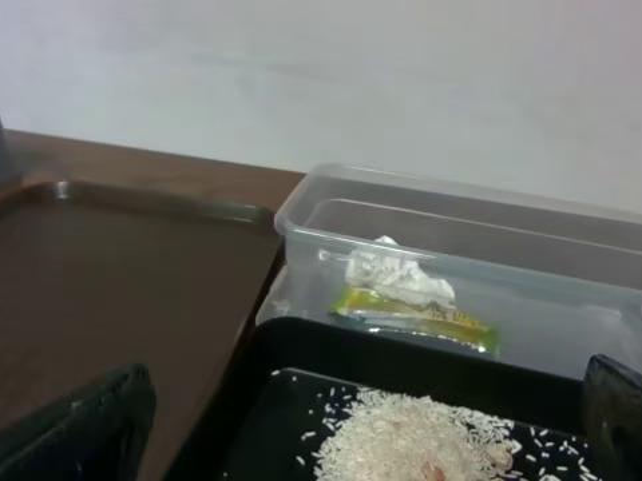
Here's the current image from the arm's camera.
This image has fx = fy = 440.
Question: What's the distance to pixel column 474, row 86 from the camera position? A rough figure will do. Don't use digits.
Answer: twenty inches

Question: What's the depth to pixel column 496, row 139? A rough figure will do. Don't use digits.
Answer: twenty-one inches

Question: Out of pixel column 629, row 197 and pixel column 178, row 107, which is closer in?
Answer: pixel column 629, row 197

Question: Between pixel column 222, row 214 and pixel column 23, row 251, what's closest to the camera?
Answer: pixel column 23, row 251

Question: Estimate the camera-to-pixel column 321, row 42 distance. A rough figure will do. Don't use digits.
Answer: twenty-one inches

